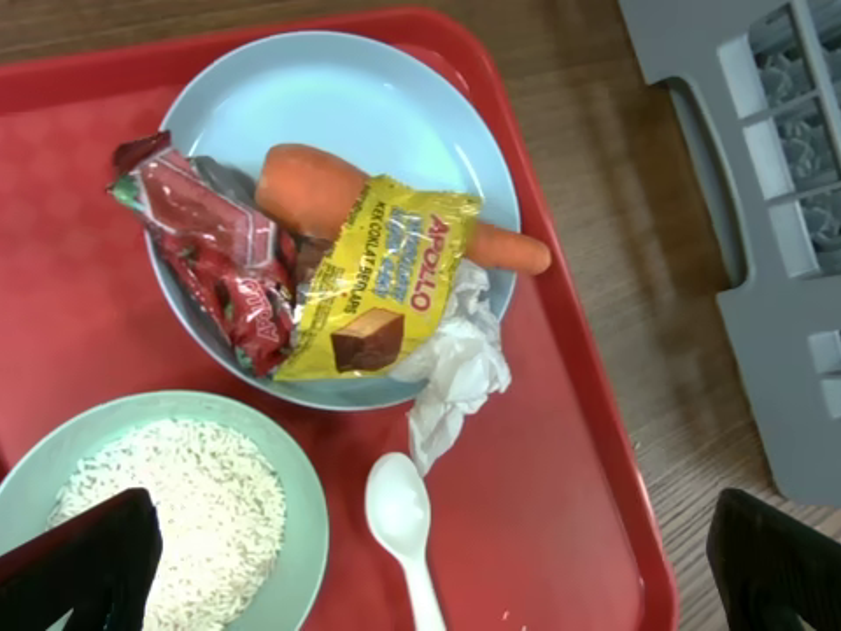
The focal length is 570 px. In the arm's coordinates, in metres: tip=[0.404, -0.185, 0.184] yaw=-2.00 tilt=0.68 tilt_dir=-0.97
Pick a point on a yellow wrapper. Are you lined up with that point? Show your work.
Yellow wrapper: pixel (381, 283)
Going straight down, the gripper lands at: (296, 439)
Gap right in the picture ≈ 0.024 m
Gap up in the picture ≈ 0.060 m
Picture right, in the arm's axes = (cos(yaw), sin(yaw)) = (cos(-2.00), sin(-2.00)) = (-0.416, -0.909)
Picture up, in the arm's axes = (-sin(yaw), cos(yaw)) = (0.909, -0.416)
Move = gap right * picture right + gap up * picture up = 0.024 * (-0.416, -0.909) + 0.060 * (0.909, -0.416) = (0.045, -0.047) m
Goal = tip + move = (0.404, -0.185) + (0.045, -0.047) = (0.449, -0.232) m
Distance to move = sqrt(0.045^2 + (-0.047)^2) = 0.065 m
Lined up (within 0.02 m)? 0.065 >= 0.02, so no
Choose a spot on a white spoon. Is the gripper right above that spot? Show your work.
White spoon: pixel (396, 502)
Going straight down, the gripper lands at: (296, 439)
Gap right in the picture ≈ 0.056 m
Gap up in the picture ≈ -0.036 m
Picture right, in the arm's axes = (cos(yaw), sin(yaw)) = (cos(-2.00), sin(-2.00)) = (-0.416, -0.909)
Picture up, in the arm's axes = (-sin(yaw), cos(yaw)) = (0.909, -0.416)
Move = gap right * picture right + gap up * picture up = 0.056 * (-0.416, -0.909) + (-0.036) * (0.909, -0.416) = (-0.056, -0.036) m
Goal = tip + move = (0.404, -0.185) + (-0.056, -0.036) = (0.348, -0.221) m
Distance to move = sqrt((-0.056)^2 + (-0.036)^2) = 0.067 m
Lined up (within 0.02 m)? 0.067 >= 0.02, so no
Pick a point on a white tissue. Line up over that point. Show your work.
White tissue: pixel (456, 360)
Going straight down, the gripper lands at: (296, 439)
Gap right in the picture ≈ 0.067 m
Gap up in the picture ≈ 0.033 m
Picture right, in the arm's axes = (cos(yaw), sin(yaw)) = (cos(-2.00), sin(-2.00)) = (-0.416, -0.909)
Picture up, in the arm's axes = (-sin(yaw), cos(yaw)) = (0.909, -0.416)
Move = gap right * picture right + gap up * picture up = 0.067 * (-0.416, -0.909) + 0.033 * (0.909, -0.416) = (0.002, -0.075) m
Goal = tip + move = (0.404, -0.185) + (0.002, -0.075) = (0.406, -0.260) m
Distance to move = sqrt(0.002^2 + (-0.075)^2) = 0.075 m
Lined up before the move (within 0.02 m)? 0.075 >= 0.02, so no
